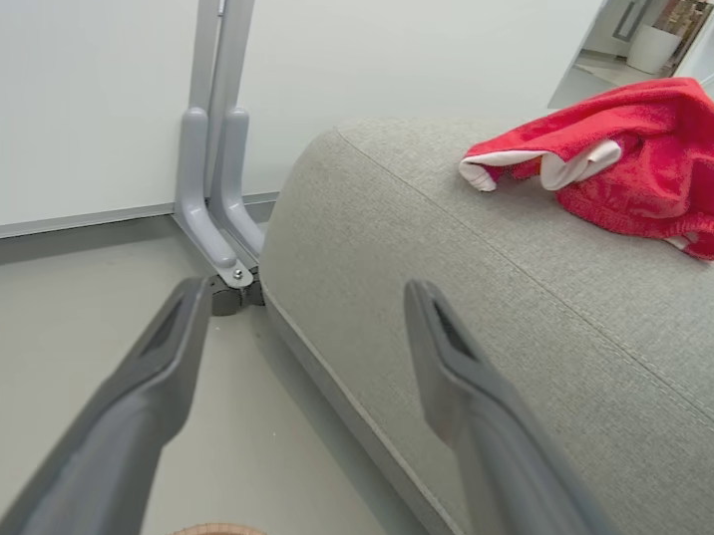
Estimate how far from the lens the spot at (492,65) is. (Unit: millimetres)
About 1072 millimetres.
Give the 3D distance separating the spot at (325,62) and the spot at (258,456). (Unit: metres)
The distance is about 0.596 metres.
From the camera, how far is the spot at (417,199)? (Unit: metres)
Looks like 0.440 metres.
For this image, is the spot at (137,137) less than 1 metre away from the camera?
Yes.
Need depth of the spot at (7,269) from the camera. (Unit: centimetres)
Its depth is about 62.6 centimetres.
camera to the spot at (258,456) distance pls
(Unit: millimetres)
Approximately 543 millimetres.
